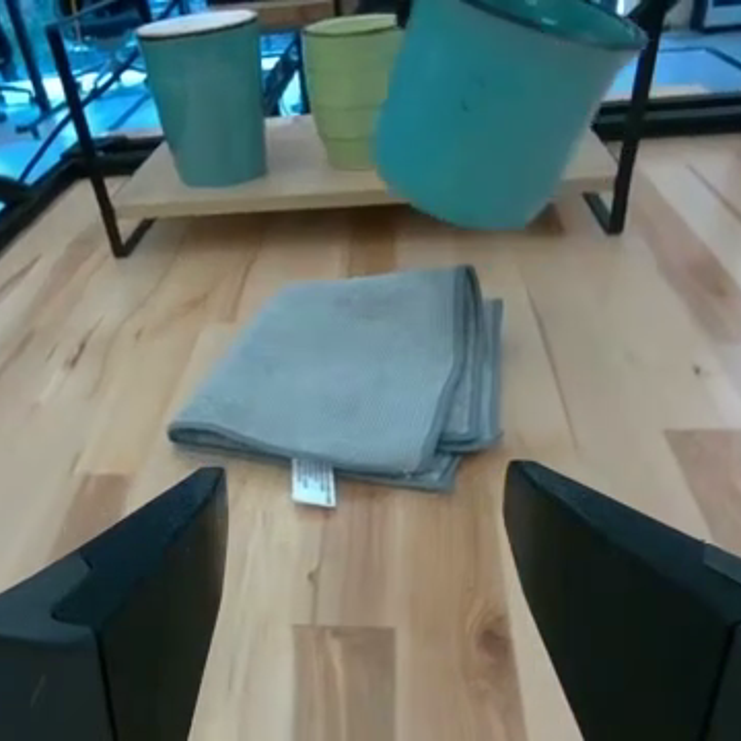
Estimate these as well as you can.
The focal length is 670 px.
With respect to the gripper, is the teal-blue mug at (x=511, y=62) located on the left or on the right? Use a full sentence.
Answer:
To line up with the teal-blue mug at (x=511, y=62), the gripper must shift right.
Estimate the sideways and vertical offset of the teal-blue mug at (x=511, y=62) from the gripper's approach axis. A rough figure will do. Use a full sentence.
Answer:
To center the teal-blue mug at (x=511, y=62) on the tool axis, the gripper moves 0.08 m right and 0.08 m up.
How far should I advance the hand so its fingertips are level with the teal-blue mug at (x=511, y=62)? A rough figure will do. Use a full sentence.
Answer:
The axial distance from the jaws to the teal-blue mug at (x=511, y=62) is 0.21 m.
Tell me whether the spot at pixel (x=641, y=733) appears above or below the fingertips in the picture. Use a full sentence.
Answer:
In the picture, the spot at pixel (x=641, y=733) is below the fingertips.
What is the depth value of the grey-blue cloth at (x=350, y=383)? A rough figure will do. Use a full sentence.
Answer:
Judging by eye, the grey-blue cloth is 0.36 m from the camera.
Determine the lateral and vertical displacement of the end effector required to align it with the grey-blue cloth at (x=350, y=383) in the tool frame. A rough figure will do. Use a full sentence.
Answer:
The alignment correction needed for the grey-blue cloth at (x=350, y=383) in the tool frame is 0.02 m right and 0.07 m down.
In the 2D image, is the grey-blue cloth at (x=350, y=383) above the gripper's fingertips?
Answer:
Yes.
